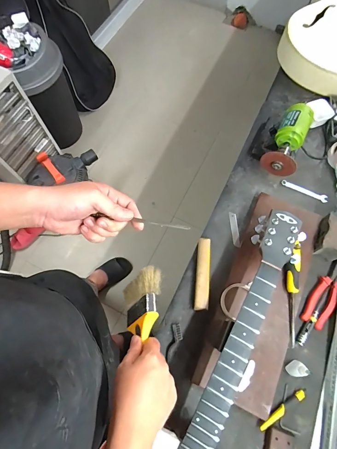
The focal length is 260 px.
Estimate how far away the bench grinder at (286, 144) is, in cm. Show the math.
Edges: (309, 106), (272, 174)
Real size ≈ 21.8 cm
Size in the image = √((309 − 272)² + (174 − 106)²) = 77 px
Depth = focal length × real size / size in the image = 260 × 21.8 / 77 = 73.6 cm
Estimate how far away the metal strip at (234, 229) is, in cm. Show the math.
Edges: (231, 212), (237, 247)
Real size ≈ 9.6 cm
Size in the image = √((237 − 231)² + (247 − 212)²) = 36 px
Depth = focal length × real size / size in the image = 260 × 9.6 / 36 = 69.3 cm
